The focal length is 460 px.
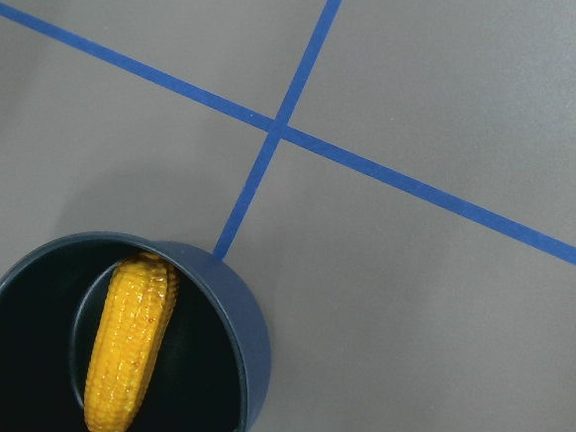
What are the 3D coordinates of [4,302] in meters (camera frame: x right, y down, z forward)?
(-0.171, 0.053, 0.272)

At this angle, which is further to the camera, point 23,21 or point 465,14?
point 23,21

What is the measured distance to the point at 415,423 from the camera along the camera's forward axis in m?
0.303

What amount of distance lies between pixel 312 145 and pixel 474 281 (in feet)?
0.463

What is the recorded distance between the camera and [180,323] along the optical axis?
1.091ft

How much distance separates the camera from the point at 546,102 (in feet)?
0.977

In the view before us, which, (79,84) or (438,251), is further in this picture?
(79,84)

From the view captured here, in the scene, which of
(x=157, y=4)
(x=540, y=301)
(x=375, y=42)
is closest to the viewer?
(x=540, y=301)

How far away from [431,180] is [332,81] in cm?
9.7

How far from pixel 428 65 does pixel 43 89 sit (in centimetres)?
29.8

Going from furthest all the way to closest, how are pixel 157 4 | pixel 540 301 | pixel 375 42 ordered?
1. pixel 157 4
2. pixel 375 42
3. pixel 540 301

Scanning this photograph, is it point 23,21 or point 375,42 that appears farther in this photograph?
point 23,21

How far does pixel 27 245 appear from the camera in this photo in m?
0.359

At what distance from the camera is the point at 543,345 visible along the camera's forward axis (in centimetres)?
29.2

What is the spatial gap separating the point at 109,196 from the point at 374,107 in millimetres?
209

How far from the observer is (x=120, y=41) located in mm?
353

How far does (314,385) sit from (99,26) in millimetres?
318

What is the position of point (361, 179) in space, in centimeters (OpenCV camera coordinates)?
(5.1, -2.5, 31.6)

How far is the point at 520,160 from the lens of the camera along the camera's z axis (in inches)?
11.78

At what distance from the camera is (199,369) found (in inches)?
12.93

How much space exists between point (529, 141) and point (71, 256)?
306mm

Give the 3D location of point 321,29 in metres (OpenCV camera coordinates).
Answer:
(0.024, -0.134, 0.326)

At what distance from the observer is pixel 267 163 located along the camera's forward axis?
328mm
